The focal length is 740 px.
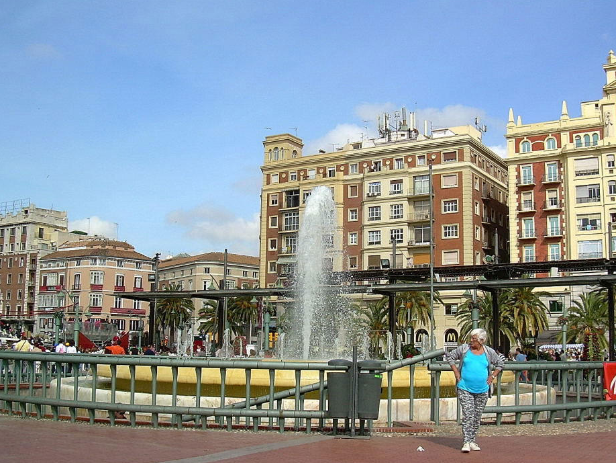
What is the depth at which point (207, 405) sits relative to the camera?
13.3 metres

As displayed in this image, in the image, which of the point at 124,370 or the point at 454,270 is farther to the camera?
the point at 454,270

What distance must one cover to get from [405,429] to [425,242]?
193ft

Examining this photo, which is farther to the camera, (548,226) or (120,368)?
(548,226)

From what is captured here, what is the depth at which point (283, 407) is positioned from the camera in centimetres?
1269

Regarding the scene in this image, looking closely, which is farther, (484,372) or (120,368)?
(120,368)

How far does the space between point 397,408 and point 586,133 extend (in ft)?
183

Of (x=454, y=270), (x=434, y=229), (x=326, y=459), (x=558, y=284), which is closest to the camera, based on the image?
(x=326, y=459)

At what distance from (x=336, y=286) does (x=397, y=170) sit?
4262cm

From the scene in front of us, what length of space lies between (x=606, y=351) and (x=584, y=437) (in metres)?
45.9

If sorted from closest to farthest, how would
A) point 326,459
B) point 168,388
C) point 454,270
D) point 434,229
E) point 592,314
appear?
point 326,459
point 168,388
point 454,270
point 592,314
point 434,229

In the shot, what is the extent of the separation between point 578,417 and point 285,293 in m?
22.2

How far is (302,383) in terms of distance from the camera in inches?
576

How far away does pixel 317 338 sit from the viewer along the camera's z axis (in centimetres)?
3005

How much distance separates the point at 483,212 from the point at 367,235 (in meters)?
11.5

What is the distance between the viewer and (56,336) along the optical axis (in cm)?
3218

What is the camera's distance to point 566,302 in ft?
203

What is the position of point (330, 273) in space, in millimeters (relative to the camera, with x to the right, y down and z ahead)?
(1051, 1974, 34383)

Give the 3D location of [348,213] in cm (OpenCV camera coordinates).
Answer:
(417, -186, 7561)

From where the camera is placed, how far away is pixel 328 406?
10027mm

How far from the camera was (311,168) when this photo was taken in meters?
79.8

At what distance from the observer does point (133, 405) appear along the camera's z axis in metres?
10.7

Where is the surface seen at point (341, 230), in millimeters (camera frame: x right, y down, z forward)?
(3466, -137, 75241)
